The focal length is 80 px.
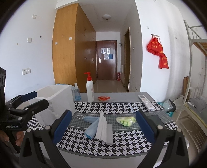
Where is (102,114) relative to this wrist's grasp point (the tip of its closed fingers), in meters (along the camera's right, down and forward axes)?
(-0.005, 0.074, 0.183)

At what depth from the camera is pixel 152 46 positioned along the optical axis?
3.327 feet

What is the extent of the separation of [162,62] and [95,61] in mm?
3029

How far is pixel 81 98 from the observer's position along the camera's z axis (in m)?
0.586

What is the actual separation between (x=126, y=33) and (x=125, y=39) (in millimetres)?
294

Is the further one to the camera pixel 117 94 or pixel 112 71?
pixel 112 71

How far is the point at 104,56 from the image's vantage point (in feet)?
12.075

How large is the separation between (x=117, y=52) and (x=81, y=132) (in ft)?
12.670

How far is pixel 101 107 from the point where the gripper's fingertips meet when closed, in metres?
0.346

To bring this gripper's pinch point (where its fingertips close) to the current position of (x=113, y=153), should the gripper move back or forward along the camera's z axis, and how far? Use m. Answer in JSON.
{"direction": "forward", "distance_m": 0.061}

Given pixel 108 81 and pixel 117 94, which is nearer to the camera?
pixel 117 94

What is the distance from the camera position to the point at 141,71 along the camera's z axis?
4.340 feet

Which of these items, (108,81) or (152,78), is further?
(108,81)

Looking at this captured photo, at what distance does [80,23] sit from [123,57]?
2022 mm

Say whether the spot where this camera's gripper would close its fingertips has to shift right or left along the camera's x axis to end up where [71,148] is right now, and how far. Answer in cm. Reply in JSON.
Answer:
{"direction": "left", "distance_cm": 11.5}

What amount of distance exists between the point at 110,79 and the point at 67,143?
390.1cm

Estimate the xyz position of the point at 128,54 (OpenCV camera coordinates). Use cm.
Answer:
(86.2, -116.0, 250.5)

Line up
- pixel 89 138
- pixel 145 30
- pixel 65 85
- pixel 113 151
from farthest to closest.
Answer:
pixel 145 30 → pixel 65 85 → pixel 89 138 → pixel 113 151

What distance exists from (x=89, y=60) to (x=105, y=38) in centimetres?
183.4

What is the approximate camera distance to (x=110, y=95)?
61.0 cm

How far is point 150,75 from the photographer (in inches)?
50.83

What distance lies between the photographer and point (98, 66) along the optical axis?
3.858 metres

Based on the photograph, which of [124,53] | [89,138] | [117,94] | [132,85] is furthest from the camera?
[124,53]

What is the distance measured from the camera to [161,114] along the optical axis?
343 mm

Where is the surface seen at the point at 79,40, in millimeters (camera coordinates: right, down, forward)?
(-542, -1044, 1465)

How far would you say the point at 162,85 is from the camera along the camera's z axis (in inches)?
52.35

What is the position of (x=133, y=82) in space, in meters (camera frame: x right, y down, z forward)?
(0.717, -0.133, 1.810)
